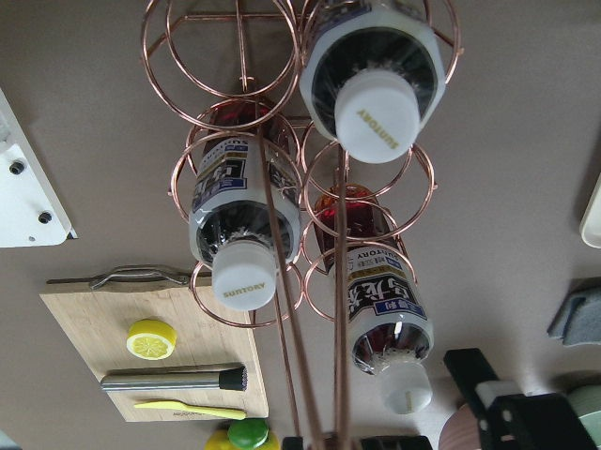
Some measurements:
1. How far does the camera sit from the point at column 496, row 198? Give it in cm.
44.4 cm
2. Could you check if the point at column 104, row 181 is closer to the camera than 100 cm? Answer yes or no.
yes
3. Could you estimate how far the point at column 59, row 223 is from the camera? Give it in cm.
44.1 cm
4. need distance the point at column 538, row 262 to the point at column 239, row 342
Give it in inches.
14.9 in
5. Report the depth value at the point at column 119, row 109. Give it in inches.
14.8 in
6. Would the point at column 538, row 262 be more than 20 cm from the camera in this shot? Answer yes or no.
yes
